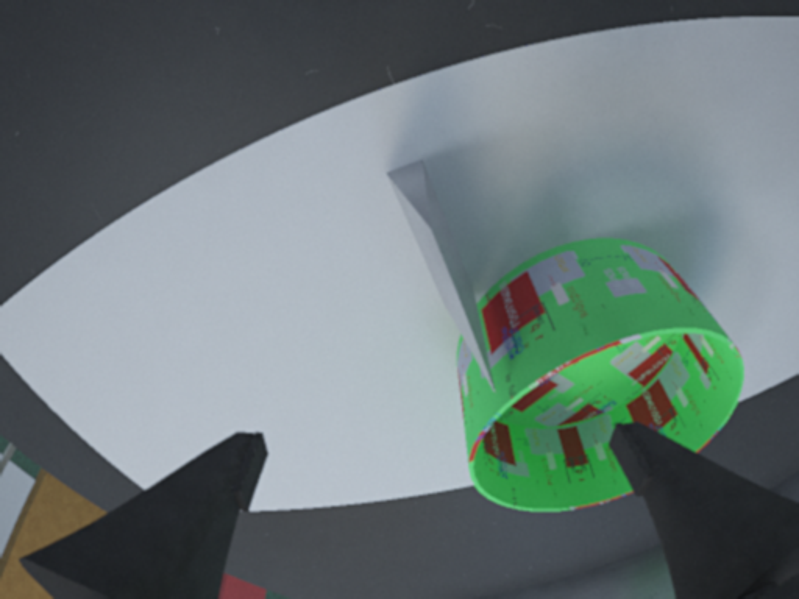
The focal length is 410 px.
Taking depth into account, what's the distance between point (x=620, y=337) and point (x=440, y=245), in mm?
69mm
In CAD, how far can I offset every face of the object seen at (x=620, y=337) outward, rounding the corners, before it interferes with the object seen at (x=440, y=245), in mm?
4mm
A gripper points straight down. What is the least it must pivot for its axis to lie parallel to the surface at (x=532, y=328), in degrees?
0°
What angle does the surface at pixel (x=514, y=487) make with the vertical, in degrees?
0°
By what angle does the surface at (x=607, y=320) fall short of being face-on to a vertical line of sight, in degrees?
90°
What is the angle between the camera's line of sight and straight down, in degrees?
36°
